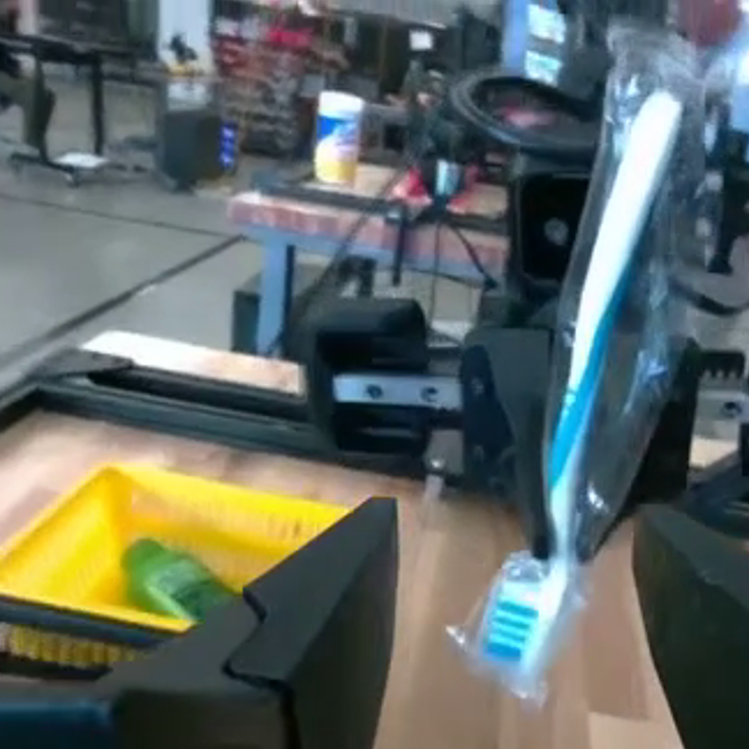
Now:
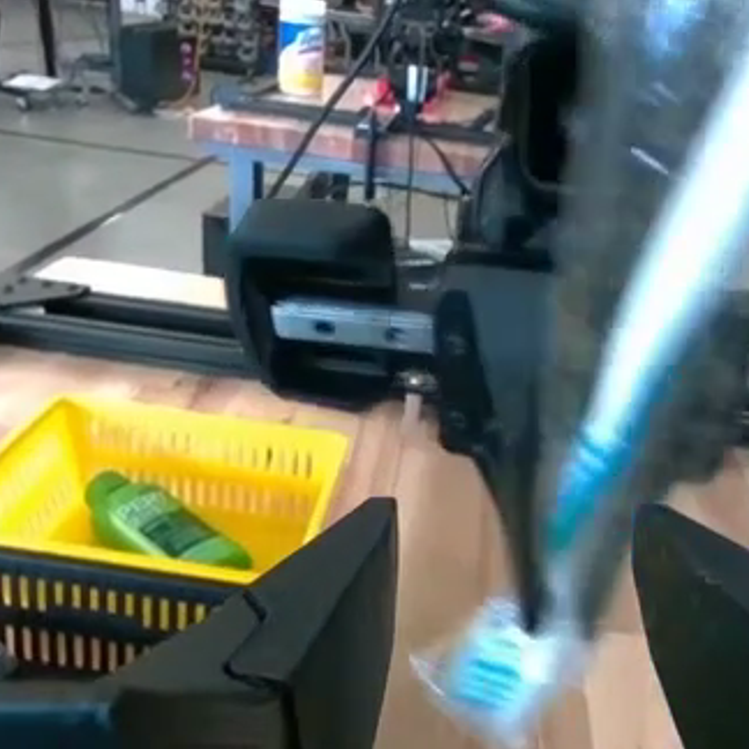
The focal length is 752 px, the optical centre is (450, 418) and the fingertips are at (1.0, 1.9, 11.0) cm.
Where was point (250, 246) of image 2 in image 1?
[320, 321]
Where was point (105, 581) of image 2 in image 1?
[138, 642]
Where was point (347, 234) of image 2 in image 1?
[393, 317]
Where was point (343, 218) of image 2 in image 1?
[387, 305]
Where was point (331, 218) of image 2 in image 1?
[378, 304]
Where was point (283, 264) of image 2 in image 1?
[346, 338]
